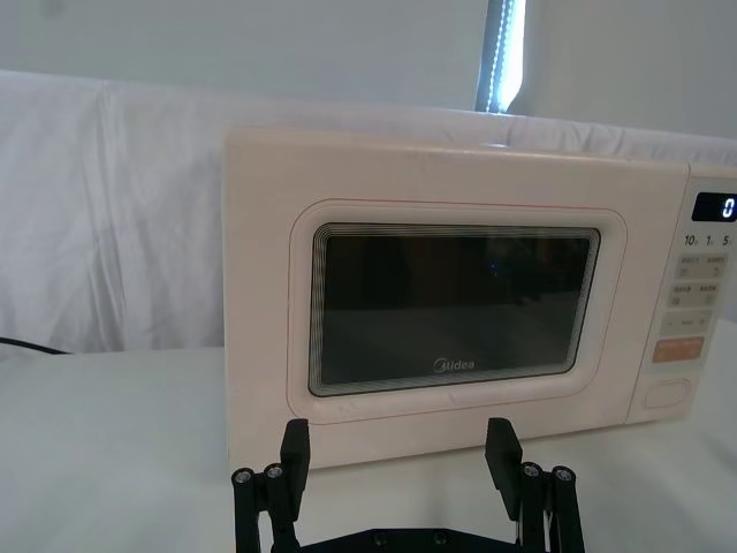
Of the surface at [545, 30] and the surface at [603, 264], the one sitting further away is the surface at [545, 30].
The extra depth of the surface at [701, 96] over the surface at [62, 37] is 27 centimeters.
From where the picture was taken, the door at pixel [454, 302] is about 33 centimeters away.
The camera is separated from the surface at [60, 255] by 54 centimeters.
